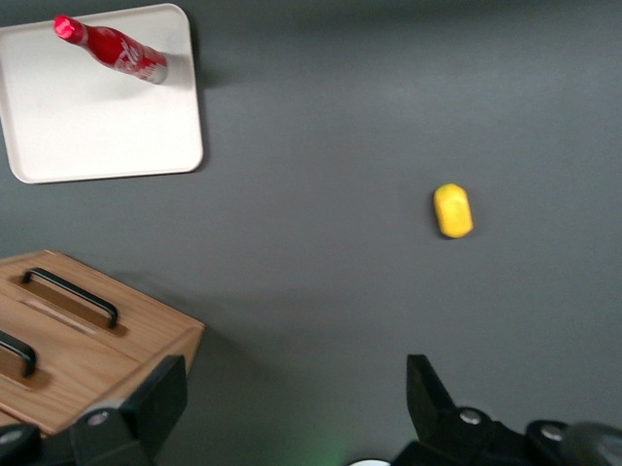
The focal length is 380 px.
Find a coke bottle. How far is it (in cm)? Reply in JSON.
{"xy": [113, 49], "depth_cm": 49.7}
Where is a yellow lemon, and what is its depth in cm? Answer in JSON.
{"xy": [453, 212], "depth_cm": 54.6}
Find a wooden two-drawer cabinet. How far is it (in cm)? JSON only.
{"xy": [87, 340], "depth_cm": 51.8}
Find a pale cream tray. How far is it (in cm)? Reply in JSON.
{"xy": [87, 127], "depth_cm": 65.5}
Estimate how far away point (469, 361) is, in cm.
62.6
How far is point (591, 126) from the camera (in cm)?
54.3
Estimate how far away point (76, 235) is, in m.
0.695
